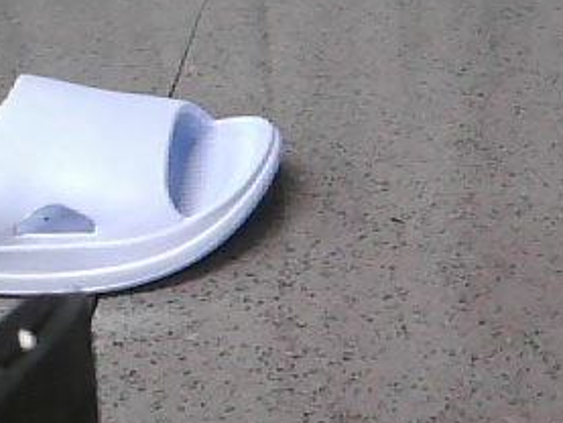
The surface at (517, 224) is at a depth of 44.2 centimetres.
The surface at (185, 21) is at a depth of 64.8 centimetres.
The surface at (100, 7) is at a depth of 67.6 centimetres.
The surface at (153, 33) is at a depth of 63.4 centimetres.
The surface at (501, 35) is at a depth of 60.1 centimetres.
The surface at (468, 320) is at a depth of 39.5 centimetres.
